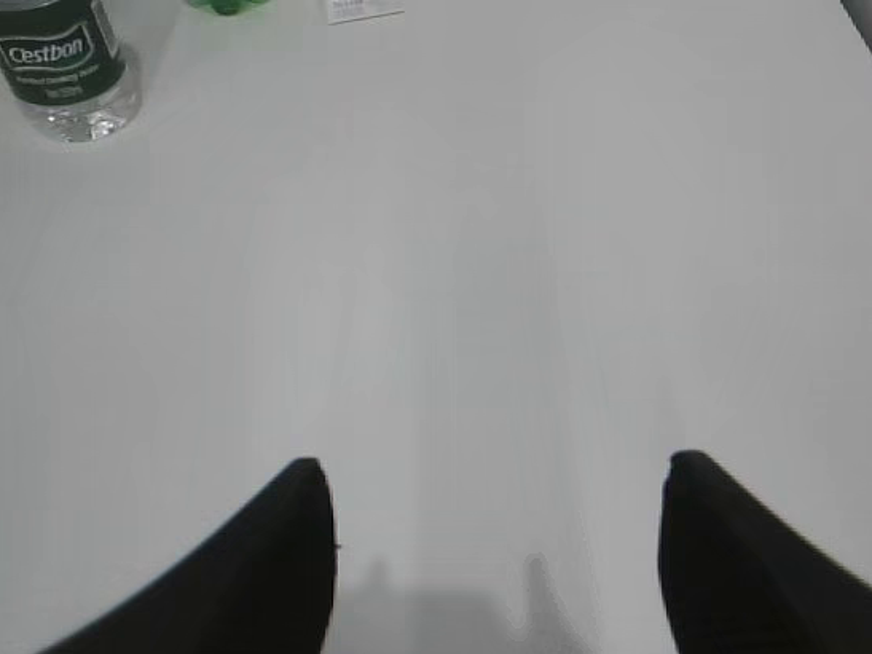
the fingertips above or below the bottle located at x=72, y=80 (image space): below
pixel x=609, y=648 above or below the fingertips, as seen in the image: below
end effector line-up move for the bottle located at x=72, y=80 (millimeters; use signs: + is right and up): -194, 37
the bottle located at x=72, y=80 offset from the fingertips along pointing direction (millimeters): 292
